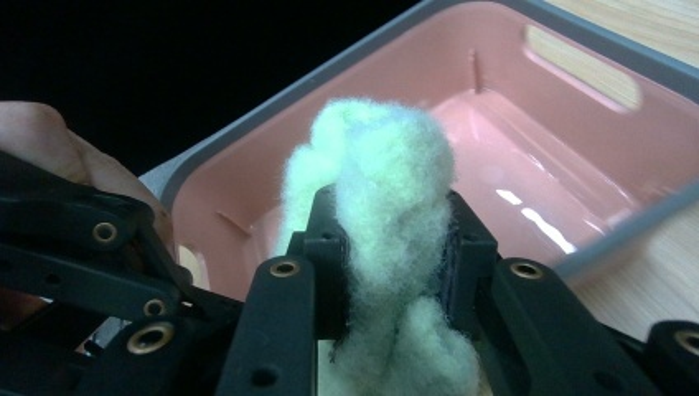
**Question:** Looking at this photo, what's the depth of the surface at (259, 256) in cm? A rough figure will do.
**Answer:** 29

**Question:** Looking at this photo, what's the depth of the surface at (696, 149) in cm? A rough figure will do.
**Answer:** 16

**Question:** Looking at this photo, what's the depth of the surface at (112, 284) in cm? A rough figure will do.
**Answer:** 7

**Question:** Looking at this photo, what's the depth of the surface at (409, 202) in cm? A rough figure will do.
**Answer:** 7

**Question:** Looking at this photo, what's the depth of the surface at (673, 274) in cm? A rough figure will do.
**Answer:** 19

